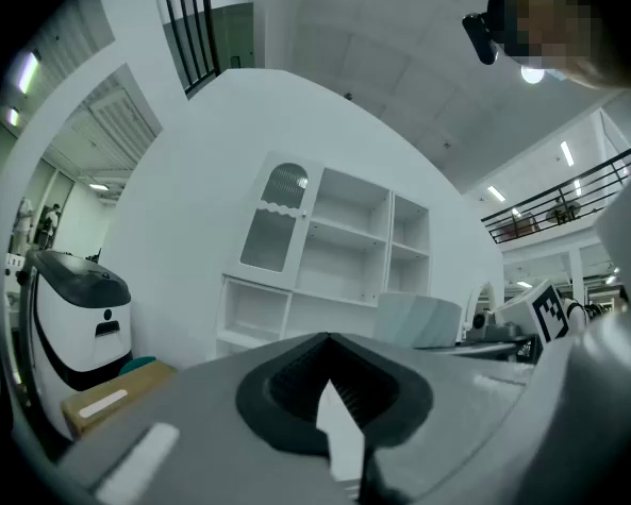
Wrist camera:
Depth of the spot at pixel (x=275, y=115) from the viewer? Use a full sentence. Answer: The estimated depth of the spot at pixel (x=275, y=115) from the camera is 105.7cm.
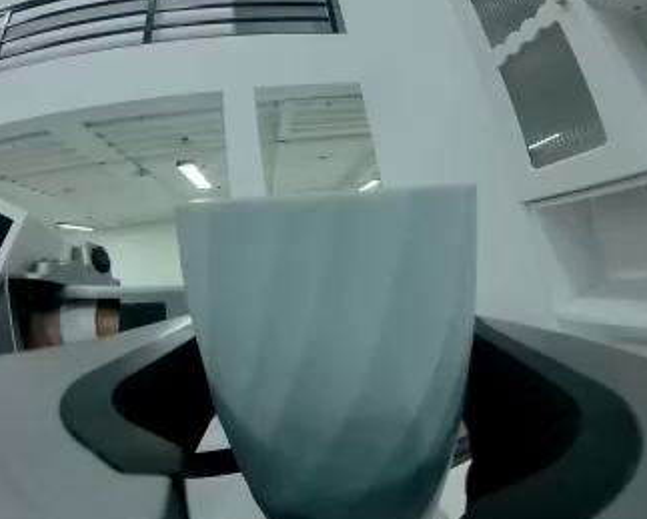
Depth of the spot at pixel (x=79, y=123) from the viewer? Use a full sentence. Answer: The estimated depth of the spot at pixel (x=79, y=123) from the camera is 173.5cm.
